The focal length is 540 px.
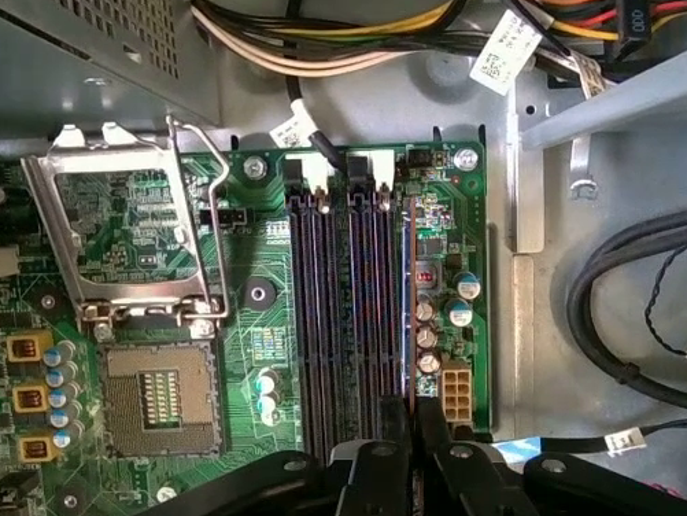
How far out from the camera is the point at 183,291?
188 mm

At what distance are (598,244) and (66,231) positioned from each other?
18.7 centimetres

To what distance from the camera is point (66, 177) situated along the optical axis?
0.178 meters

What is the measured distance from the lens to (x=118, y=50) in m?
0.120

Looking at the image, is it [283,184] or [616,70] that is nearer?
[616,70]

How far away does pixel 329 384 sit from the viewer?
0.189 meters

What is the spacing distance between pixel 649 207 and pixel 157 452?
20.2cm

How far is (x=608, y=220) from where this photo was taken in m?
0.197

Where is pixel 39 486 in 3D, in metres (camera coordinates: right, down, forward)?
(-0.113, 0.085, 0.203)

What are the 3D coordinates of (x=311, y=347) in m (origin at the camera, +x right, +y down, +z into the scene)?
(-0.011, 0.031, 0.188)

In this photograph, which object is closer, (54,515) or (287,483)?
(287,483)

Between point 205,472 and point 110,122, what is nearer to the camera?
point 110,122

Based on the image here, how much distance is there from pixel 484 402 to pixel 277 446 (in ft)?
0.258

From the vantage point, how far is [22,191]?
0.191 m

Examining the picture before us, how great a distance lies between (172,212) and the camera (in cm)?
19.1

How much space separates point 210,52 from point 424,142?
0.080 metres

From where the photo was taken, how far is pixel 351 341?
0.187 m

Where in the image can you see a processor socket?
[159, 393]

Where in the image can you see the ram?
(409, 290)
